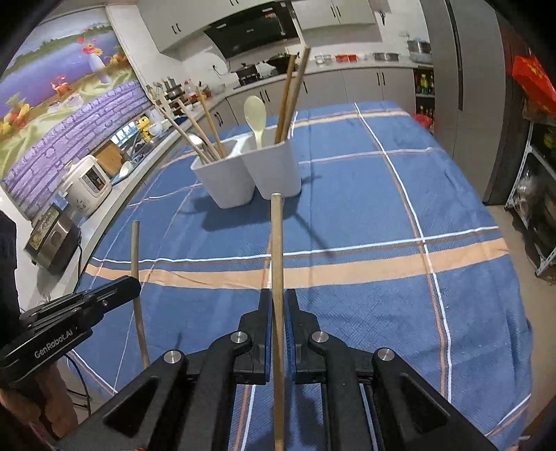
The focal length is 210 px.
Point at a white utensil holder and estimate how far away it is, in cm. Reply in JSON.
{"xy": [273, 166], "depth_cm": 27.5}
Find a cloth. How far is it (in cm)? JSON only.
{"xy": [396, 256], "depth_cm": 20.6}
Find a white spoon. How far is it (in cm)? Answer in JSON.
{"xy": [253, 107], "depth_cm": 27.7}
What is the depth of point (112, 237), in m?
0.453
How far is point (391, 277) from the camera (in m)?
0.195
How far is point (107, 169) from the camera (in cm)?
112.8
